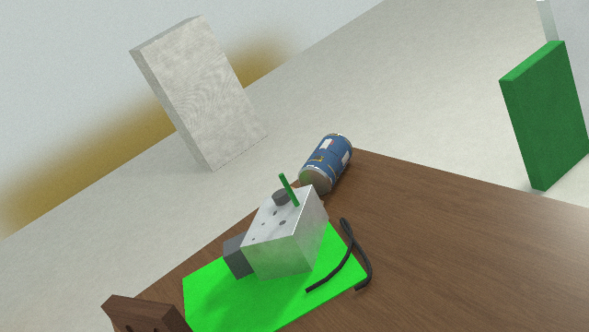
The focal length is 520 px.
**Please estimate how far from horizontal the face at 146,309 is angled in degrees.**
0

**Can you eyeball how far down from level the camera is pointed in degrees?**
23

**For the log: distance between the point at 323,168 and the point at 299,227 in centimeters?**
18

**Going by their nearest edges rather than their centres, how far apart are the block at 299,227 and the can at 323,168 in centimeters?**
7

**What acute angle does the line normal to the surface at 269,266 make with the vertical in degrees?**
90

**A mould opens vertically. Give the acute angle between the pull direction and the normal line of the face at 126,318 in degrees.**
90

